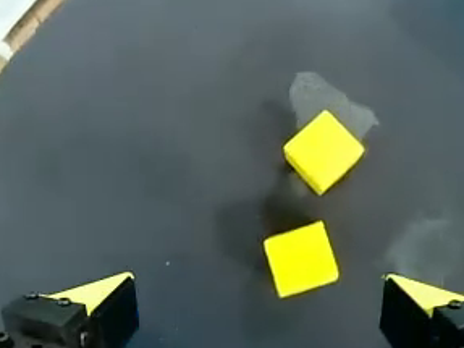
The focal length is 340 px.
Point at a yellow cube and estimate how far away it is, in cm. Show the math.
Location: (301, 258)
Opposite edges: (270, 269), (332, 250)
Apparent span = sqrt((332 - 270)^2 + (269 - 250)^2) = 65 px
Actual span ≈ 3.2 cm
Depth = focal length * actual span / apparent span = 340 * 3.2 / 65 = 16.7 cm
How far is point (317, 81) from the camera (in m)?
0.210
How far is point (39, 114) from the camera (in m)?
0.229
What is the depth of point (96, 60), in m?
0.233
